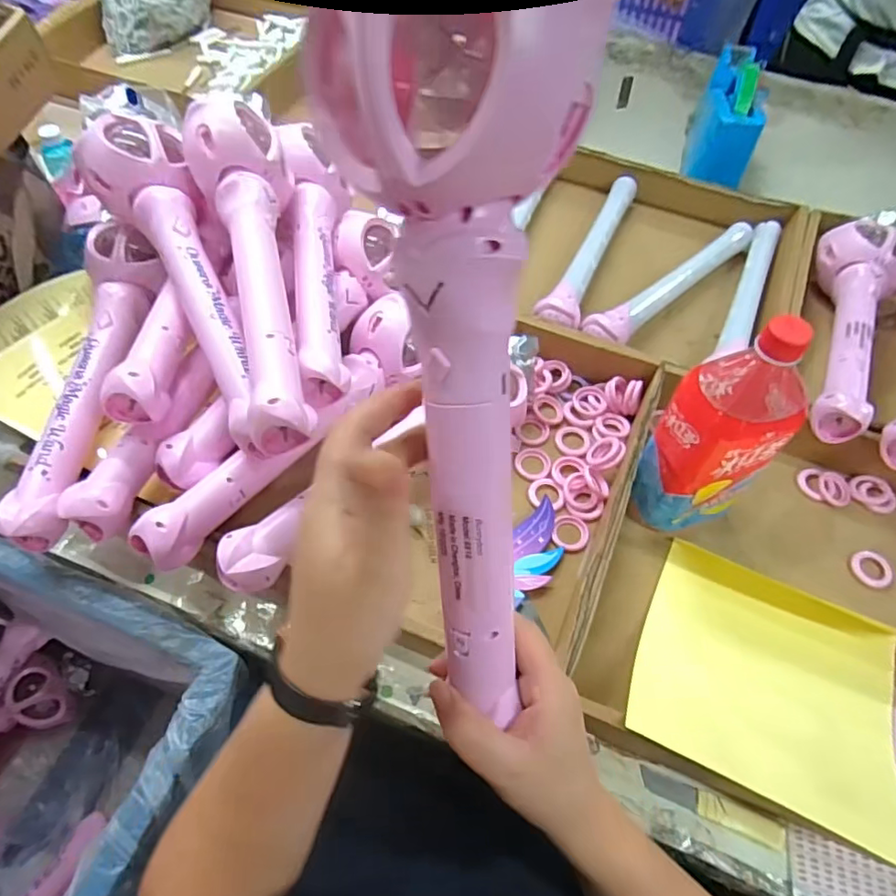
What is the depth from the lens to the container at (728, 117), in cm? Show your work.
Edges: (754, 53), (701, 183)
Actual size across the line of sight ≈ 20.0 cm
Size in pixels = √((754 − 701)² + (183 − 53)²) = 140 px
Focal length ≈ 570 px
Distance from the camera = focal length × actual size / size in pixels = 570 × 20.0 / 140 = 81.4 cm
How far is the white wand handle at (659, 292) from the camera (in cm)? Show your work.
Edges: (588, 333), (753, 229)
Actual size across the line of sight ≈ 23.7 cm
Size in pixels = √((753 − 588)² + (333 − 229)²) = 195 px
Distance from the camera = focal length × actual size / size in pixels = 570 × 23.7 / 195 = 69.3 cm
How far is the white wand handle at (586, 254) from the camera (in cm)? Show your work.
Edges: (627, 175), (553, 322)
Actual size across the line of sight ≈ 20.6 cm
Size in pixels = √((627 − 553)² + (322 − 175)²) = 165 px
Distance from the camera = focal length × actual size / size in pixels = 570 × 20.6 / 165 = 71.2 cm
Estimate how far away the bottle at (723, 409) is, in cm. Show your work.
Edges: (812, 329), (634, 508)
Actual size across the line of sight ≈ 21.2 cm
Size in pixels = √((812 − 634)² + (508 − 329)²) = 252 px
Distance from the camera = focal length × actual size / size in pixels = 570 × 21.2 / 252 = 48.0 cm
